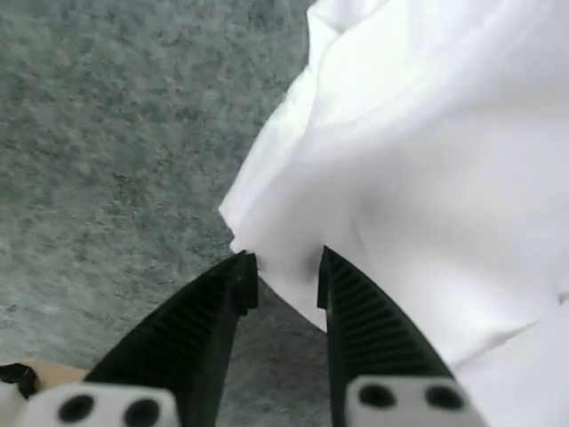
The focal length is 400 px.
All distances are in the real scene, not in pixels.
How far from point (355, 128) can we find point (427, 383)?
72 mm

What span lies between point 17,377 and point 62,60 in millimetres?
136

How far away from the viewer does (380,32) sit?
0.357ft

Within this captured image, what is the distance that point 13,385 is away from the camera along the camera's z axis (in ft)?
0.55

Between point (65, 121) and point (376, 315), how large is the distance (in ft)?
0.34

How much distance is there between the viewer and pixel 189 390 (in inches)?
3.16

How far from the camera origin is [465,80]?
11.3cm

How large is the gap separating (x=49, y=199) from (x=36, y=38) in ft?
0.17

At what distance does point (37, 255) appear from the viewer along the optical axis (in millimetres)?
147

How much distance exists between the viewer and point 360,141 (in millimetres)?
124

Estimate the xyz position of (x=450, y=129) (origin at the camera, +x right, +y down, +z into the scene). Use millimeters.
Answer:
(52, -24, 123)

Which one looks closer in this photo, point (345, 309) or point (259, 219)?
point (345, 309)

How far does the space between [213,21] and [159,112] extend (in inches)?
1.19

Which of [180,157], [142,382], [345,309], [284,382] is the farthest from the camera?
[284,382]

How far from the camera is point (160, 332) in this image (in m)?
0.09

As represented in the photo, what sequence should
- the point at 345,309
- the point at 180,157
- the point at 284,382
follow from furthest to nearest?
the point at 284,382
the point at 180,157
the point at 345,309

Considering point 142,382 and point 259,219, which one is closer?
point 142,382

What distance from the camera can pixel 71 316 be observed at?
6.51 inches

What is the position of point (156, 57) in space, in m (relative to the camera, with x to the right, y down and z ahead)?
(-0.033, -0.041, 0.110)

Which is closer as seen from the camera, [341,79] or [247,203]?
[341,79]

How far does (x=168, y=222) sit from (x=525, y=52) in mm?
119

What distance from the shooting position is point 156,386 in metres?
0.08

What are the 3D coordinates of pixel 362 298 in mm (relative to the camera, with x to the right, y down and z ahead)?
(22, 24, 108)
